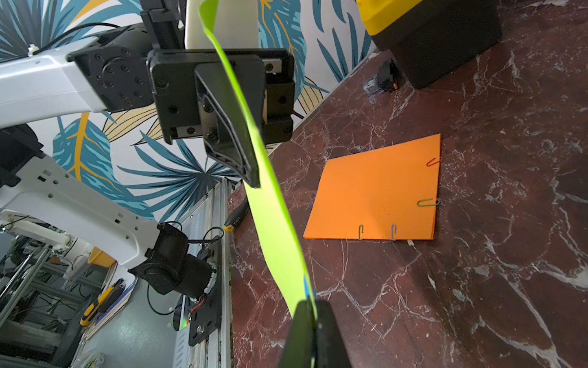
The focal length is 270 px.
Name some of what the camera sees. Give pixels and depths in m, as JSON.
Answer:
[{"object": "blue paperclip", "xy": [307, 287], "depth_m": 0.104}]

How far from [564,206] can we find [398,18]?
0.280m

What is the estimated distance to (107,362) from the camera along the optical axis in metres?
0.687

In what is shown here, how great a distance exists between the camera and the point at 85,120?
661 millimetres

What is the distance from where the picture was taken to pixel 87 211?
40.8 centimetres

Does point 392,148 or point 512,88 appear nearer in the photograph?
point 512,88

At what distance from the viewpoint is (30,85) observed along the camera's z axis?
26.4 centimetres

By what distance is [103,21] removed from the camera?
22.21 inches

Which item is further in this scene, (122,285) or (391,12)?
(122,285)

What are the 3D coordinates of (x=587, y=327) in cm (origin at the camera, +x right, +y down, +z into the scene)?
(22.1, 10.0, 20.2)

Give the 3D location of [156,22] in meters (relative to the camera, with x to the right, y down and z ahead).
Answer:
(-0.116, -0.129, 0.231)

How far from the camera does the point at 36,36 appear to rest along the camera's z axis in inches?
22.03

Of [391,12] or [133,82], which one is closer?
[133,82]

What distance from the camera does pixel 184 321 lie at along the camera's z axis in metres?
0.567

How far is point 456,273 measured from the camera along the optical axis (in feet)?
0.920

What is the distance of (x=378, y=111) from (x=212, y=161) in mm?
490

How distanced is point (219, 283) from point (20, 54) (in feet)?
1.929

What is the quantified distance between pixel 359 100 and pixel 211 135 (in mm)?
434
